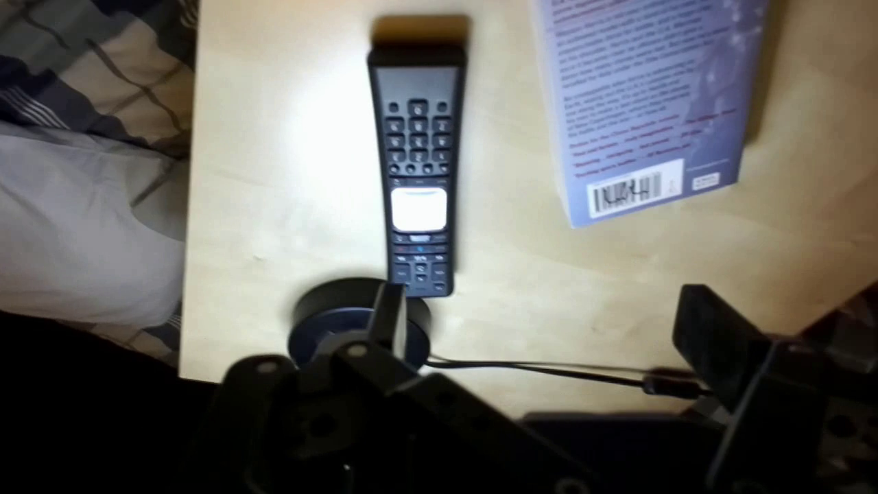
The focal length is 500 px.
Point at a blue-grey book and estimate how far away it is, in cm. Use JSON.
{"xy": [651, 103], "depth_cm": 26.9}
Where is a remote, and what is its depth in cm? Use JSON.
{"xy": [420, 147], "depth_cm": 28.6}
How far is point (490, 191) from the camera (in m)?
0.34
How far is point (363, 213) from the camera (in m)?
0.35
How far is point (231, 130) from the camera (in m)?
0.30
